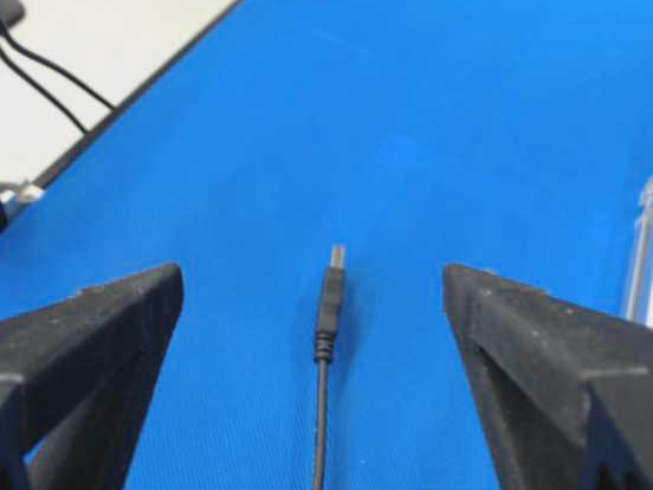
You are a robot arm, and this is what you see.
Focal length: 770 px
**I'm wondering how far point (x=96, y=451) is from point (x=26, y=442). Measure in millimetres.**
Approx. 32 mm

**I want to know how far point (x=31, y=421) is from the camera. Measure in millimetres.**
Approx. 86 mm

**Does point (x=472, y=226) appear closer to the camera than point (x=96, y=451) in this picture?**
No

**Distance from camera: which is greater, point (x=364, y=462) or point (x=26, y=442)?**
Point (x=364, y=462)

**Is the camera more than 300 mm away from point (x=41, y=146)?**
Yes

**Tell me the distance from the camera to point (x=310, y=411). Measure in millimetres.**
Approx. 261 mm

